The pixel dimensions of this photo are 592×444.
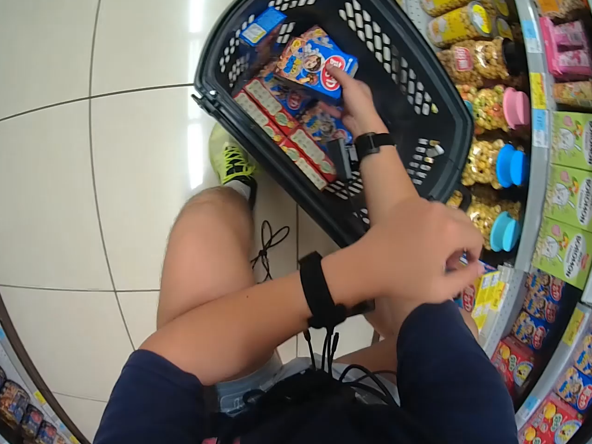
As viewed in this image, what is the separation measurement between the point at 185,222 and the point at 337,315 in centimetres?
20.5

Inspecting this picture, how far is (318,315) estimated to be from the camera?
0.234 m

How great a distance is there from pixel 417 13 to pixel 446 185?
58.6 centimetres

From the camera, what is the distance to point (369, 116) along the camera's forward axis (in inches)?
16.24

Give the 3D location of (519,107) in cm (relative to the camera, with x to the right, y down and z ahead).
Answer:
(49.3, -23.5, 44.0)

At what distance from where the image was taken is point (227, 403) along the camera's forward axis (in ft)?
1.103

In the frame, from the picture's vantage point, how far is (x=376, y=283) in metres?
0.227

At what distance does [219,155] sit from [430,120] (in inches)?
20.27

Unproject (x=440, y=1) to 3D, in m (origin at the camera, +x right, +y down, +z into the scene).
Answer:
(0.437, -0.623, 0.560)

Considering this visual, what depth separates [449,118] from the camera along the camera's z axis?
486 mm

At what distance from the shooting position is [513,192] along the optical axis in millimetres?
647

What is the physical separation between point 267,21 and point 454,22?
540mm

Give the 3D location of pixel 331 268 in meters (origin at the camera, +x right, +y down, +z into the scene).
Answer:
(0.031, 0.040, 0.243)

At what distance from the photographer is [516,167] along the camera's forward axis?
0.482m

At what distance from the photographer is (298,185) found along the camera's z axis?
41.0cm

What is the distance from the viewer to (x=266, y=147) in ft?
1.260
